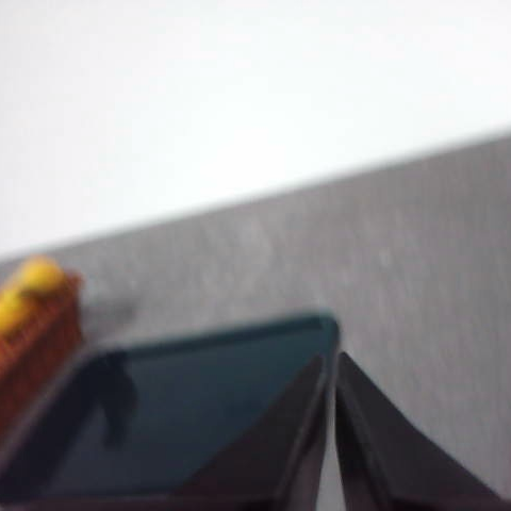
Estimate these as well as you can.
Operator: Tell me how far the end effector's fingertips are from the dark tray at <169, 406>. Reply in plain English.
Robot: Right now, the dark tray at <169, 406> is 30.6cm from the gripper tips.
